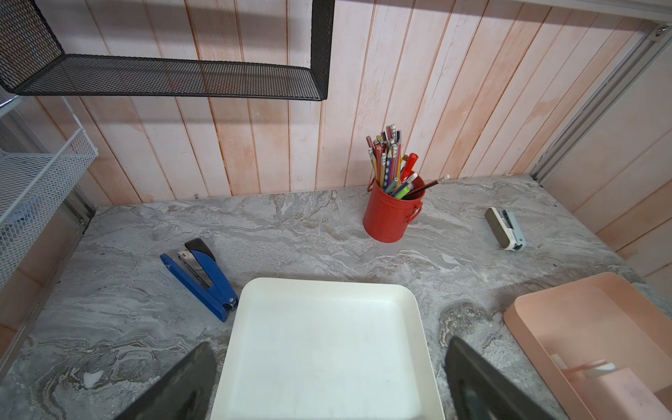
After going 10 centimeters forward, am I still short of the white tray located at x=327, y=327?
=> yes
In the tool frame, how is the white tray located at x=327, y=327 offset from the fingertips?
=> left 0.4 centimeters; down 21.7 centimeters; forward 18.5 centimeters
